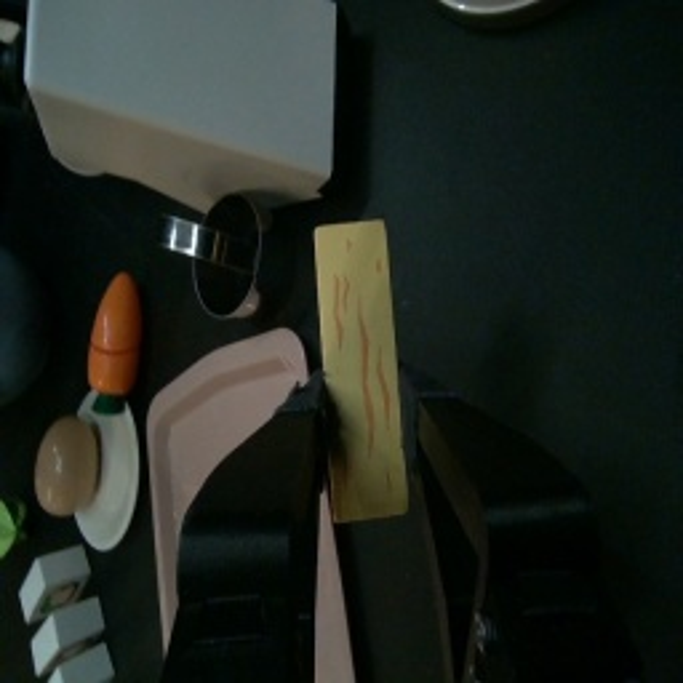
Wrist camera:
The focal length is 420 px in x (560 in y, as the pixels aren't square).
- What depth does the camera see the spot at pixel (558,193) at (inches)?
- roughly 7 inches
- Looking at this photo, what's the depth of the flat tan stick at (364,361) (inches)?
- roughly 5 inches
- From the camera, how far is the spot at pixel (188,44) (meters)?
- roughly 0.19 meters
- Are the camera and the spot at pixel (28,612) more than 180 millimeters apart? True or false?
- true
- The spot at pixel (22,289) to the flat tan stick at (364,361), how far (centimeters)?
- roughly 41 centimeters
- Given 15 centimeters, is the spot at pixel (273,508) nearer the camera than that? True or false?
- true
